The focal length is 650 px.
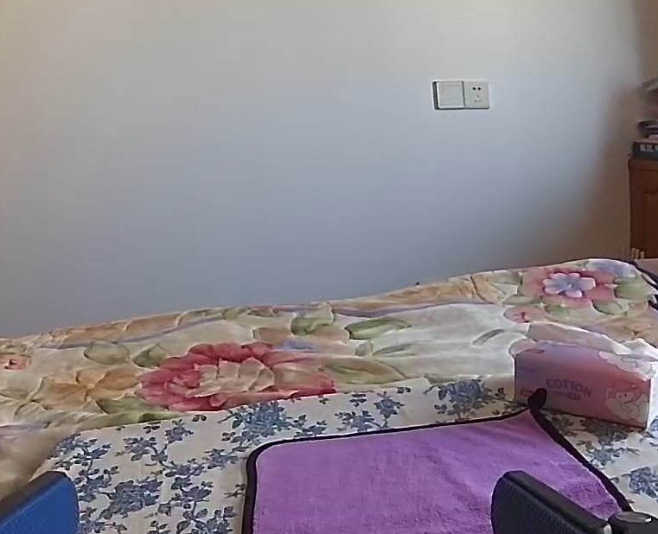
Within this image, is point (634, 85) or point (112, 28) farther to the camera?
point (634, 85)

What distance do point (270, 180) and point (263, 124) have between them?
0.159 metres

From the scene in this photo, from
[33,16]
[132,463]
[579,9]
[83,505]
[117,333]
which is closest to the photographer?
[83,505]

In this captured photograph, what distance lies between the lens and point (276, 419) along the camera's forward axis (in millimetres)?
665

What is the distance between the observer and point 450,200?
1897 mm

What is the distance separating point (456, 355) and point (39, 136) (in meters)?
1.393

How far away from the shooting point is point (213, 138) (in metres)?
1.774

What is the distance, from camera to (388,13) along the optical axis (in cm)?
177.9

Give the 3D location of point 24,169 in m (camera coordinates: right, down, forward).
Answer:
(-0.873, -0.297, 1.707)

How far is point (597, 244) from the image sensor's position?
1987mm

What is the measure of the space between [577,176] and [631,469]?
5.290ft

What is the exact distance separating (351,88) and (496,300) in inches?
36.84

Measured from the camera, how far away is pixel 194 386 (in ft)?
2.727

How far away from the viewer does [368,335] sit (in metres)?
1.002

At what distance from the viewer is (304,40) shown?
1.762 m

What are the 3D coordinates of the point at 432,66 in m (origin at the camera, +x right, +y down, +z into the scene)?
(0.308, -0.595, 1.824)

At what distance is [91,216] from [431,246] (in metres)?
0.997

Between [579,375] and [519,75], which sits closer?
[579,375]

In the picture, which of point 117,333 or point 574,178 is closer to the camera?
point 117,333

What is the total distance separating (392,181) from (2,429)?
137.9cm

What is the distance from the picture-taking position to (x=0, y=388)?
81.9 centimetres

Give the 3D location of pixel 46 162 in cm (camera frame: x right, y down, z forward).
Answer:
(-80.4, -31.3, 171.2)

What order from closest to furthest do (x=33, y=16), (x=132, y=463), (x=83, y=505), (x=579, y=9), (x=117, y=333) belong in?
1. (x=83, y=505)
2. (x=132, y=463)
3. (x=117, y=333)
4. (x=33, y=16)
5. (x=579, y=9)
